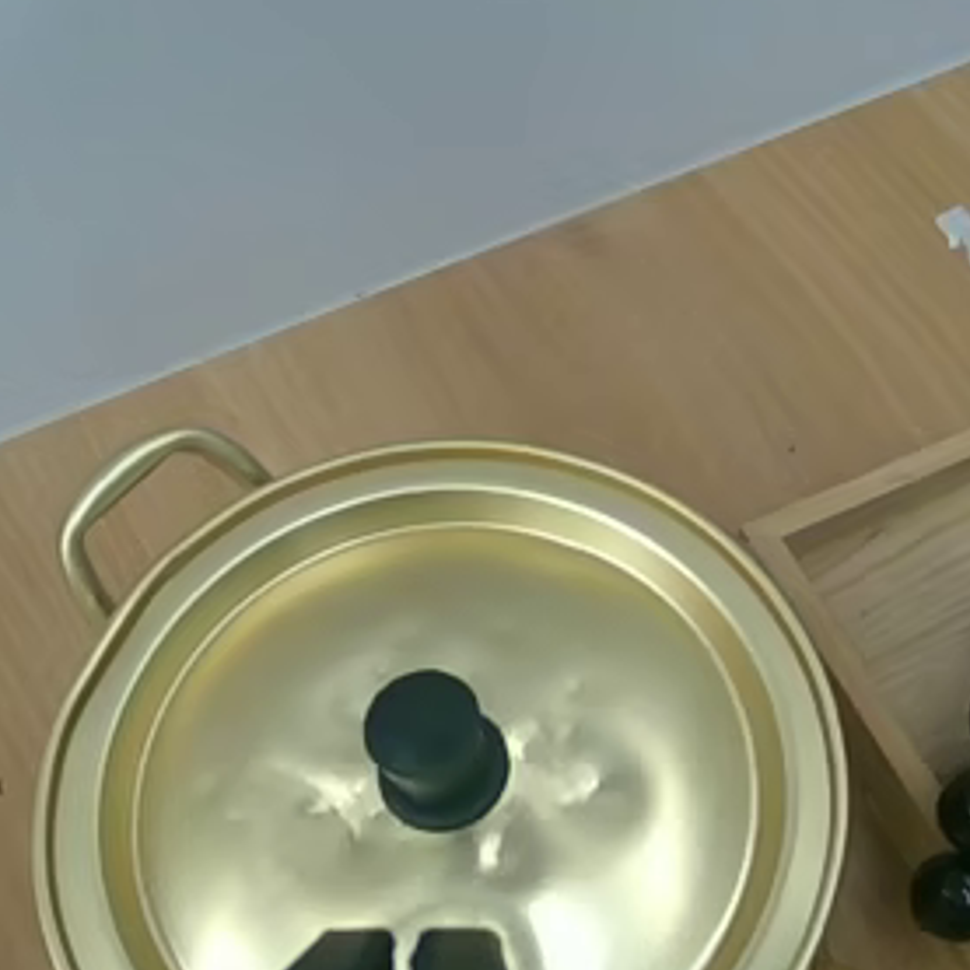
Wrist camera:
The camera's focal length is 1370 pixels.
**Does the black knob at [432, 740] fit in 6 centimeters of space side to side? Return JSON.**
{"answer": true}

